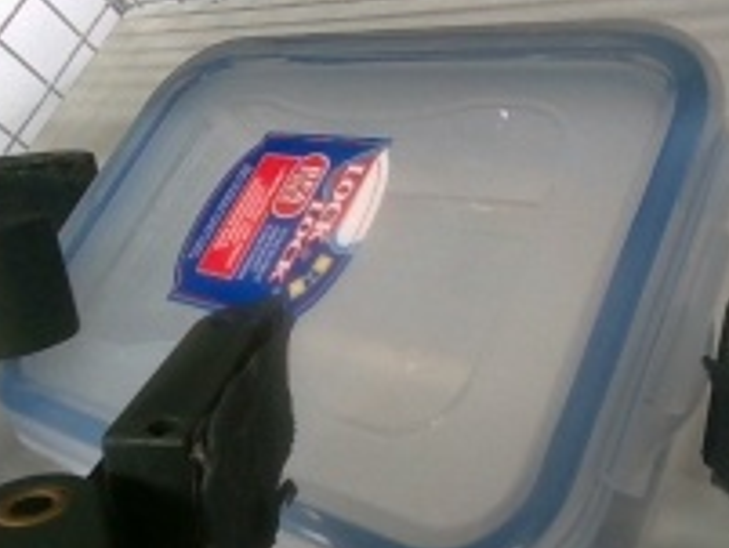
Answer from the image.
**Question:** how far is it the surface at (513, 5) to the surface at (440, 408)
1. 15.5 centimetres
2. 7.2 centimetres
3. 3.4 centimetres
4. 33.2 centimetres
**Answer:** 1.

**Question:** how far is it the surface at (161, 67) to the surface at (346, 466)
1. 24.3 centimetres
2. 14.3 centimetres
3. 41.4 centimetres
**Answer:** 1.

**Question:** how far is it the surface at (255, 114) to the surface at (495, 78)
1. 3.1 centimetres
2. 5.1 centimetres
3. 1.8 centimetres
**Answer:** 2.

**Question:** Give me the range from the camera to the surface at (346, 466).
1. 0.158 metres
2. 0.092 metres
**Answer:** 2.

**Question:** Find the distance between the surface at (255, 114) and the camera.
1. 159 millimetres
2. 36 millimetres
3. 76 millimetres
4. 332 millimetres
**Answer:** 1.

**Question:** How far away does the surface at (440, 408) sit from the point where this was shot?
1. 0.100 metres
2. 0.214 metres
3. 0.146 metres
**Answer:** 1.

